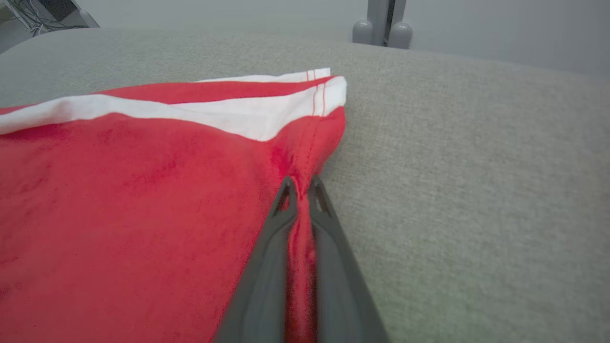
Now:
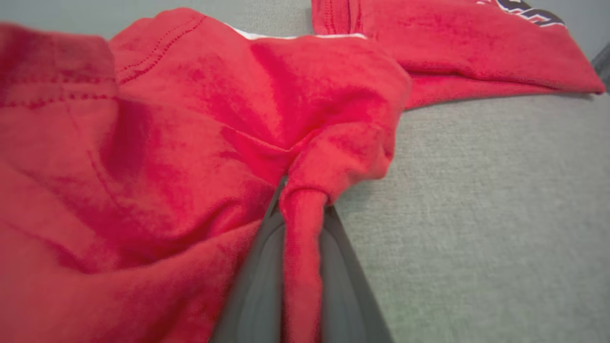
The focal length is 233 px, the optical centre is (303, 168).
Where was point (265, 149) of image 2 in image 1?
moved
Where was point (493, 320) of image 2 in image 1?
out of view
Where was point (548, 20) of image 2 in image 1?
out of view
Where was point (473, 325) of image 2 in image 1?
out of view
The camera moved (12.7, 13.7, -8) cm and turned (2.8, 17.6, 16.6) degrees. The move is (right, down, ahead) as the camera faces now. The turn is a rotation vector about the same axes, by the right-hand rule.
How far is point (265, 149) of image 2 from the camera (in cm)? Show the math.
Match in image 1: it moved, so can't triangulate
Estimated depth ≈ 10.3 cm
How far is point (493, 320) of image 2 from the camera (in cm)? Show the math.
Match in image 1: out of view, so can't triangulate
Estimated depth ≈ 8.9 cm
